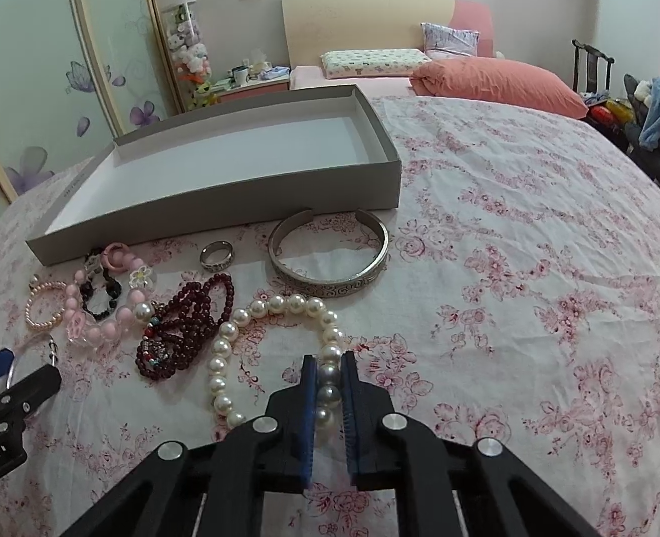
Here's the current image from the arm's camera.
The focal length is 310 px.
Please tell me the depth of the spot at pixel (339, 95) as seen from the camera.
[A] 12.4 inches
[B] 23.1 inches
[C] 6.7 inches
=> A
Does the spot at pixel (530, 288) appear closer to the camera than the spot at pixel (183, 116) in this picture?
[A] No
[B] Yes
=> B
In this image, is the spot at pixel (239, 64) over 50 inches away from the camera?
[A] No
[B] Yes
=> B
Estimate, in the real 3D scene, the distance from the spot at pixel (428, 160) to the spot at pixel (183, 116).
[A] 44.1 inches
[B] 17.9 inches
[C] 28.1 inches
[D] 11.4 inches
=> D
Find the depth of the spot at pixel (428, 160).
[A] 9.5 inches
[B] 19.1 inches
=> A
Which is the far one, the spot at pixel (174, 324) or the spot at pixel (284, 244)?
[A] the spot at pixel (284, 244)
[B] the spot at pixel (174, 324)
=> A
